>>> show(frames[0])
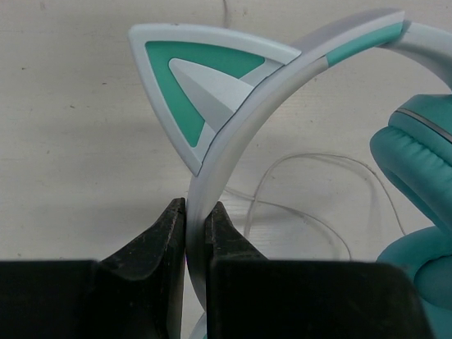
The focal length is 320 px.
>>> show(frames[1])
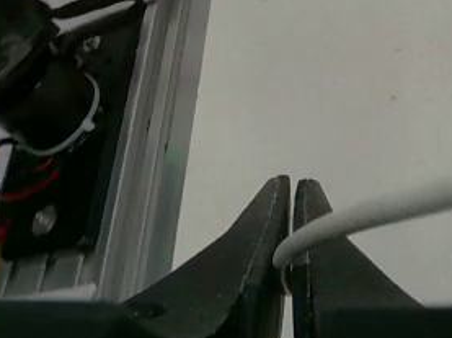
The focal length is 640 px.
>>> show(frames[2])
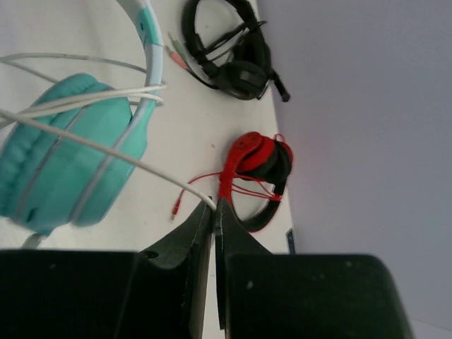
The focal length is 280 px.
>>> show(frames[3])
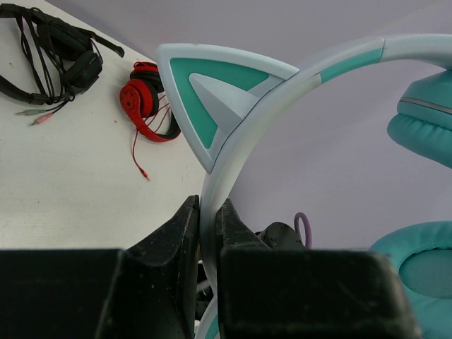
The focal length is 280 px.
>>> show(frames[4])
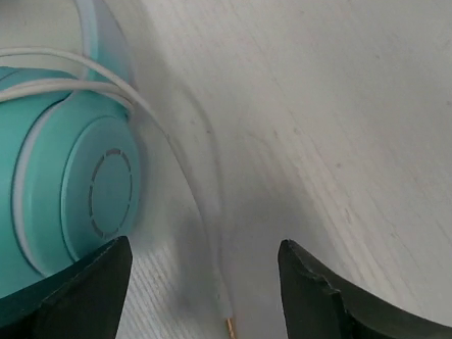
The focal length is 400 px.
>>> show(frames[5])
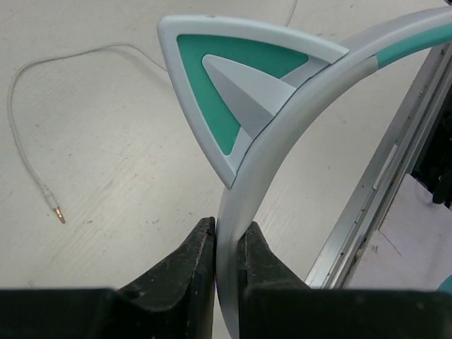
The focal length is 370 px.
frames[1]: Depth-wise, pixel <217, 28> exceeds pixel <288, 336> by 15.7 in.
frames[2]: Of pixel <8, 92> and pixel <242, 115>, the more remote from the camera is pixel <242, 115>.
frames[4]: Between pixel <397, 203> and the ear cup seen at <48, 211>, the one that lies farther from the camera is pixel <397, 203>.
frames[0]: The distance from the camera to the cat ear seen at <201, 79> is 4.1 in.
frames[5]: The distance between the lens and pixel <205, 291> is 3.5 in.
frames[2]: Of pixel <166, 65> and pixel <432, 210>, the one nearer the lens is pixel <166, 65>.
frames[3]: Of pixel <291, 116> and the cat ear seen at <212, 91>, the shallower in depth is the cat ear seen at <212, 91>.
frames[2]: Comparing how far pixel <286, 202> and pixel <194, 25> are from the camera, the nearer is pixel <194, 25>.
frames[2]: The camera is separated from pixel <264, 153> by 18.7 in.
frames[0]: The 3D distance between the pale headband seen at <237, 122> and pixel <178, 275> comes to 2.0 in.
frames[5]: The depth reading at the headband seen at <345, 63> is 4.0 in.
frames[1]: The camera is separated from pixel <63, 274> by 15.8 in.
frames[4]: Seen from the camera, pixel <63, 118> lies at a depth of 4.9 in.
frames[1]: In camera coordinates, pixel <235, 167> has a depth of 14.7 in.
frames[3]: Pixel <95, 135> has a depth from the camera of 22.6 in.
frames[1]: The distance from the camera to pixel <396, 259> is 11.8 in.
